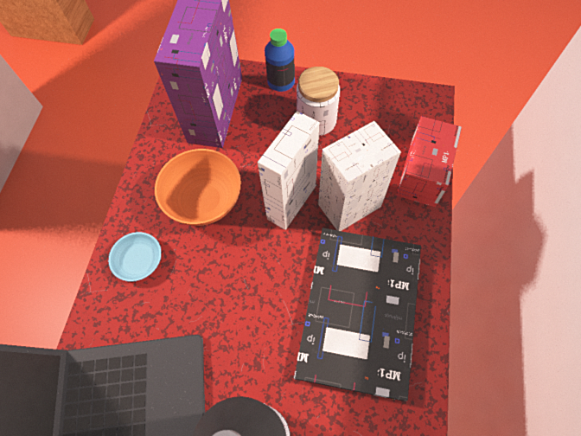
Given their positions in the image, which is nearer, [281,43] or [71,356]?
[71,356]

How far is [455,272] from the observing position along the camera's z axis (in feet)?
4.075

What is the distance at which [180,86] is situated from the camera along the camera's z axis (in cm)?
69.4

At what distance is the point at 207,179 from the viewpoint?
80.1cm

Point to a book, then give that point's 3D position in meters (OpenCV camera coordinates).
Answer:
(360,315), at (0.108, 0.148, 0.679)

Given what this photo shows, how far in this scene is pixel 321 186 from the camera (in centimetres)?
71.4

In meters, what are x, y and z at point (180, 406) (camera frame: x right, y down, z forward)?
(-0.156, 0.266, 0.640)

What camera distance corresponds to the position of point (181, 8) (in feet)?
2.279

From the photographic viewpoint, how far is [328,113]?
2.570 feet

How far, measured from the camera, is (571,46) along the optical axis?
29.50 inches

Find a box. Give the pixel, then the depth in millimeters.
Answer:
(201, 69), 654 millimeters

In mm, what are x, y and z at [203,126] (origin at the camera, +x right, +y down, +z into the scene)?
(-150, -158, 781)

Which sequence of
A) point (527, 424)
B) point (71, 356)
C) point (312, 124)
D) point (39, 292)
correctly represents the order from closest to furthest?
point (312, 124), point (71, 356), point (527, 424), point (39, 292)

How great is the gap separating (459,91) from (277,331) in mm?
1651

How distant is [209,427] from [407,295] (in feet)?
1.287

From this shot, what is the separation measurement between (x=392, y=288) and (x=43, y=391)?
52.0 cm

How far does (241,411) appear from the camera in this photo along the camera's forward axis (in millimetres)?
408

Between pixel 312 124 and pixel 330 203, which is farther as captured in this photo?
pixel 330 203

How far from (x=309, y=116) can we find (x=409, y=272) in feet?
1.040
